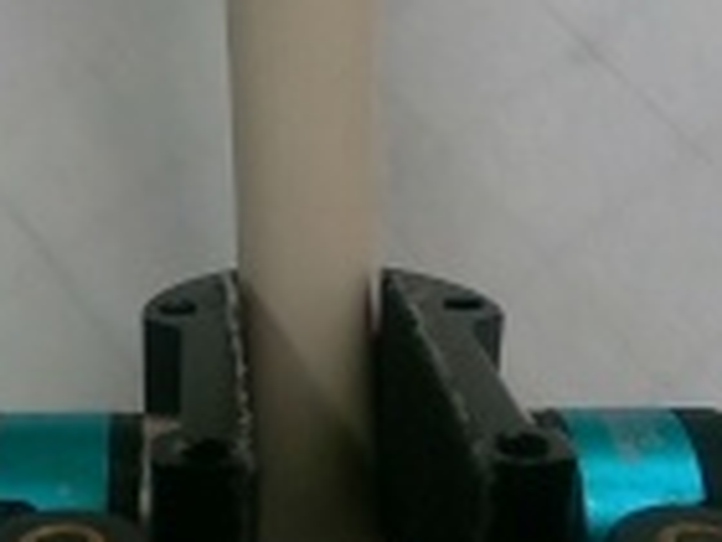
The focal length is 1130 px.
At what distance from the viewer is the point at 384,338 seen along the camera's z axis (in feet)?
0.312

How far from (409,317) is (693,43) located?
0.078m

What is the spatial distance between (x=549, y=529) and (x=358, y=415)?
0.080ft

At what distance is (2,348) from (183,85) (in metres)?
0.042

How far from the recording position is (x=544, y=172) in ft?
0.472

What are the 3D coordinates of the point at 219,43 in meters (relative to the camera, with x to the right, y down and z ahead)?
(-0.019, -0.030, 0.150)

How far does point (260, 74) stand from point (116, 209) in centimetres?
5.4

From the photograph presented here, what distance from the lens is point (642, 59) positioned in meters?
0.150

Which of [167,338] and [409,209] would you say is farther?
[409,209]

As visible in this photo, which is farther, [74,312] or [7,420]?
[74,312]

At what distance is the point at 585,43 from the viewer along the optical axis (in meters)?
0.150

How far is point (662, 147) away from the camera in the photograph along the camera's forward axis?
0.145 meters

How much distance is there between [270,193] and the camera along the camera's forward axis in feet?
0.304

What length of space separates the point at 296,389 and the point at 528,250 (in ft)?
0.179

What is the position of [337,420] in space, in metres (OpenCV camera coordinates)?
(-0.002, 0.013, 0.094)

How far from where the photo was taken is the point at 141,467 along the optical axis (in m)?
0.077

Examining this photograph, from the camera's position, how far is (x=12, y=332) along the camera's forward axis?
135 mm

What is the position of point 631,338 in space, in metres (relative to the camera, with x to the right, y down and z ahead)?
(0.031, 0.008, 0.136)

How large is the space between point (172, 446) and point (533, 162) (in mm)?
82

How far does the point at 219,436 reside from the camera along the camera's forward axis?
0.074 meters

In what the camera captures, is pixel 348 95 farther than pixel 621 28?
No
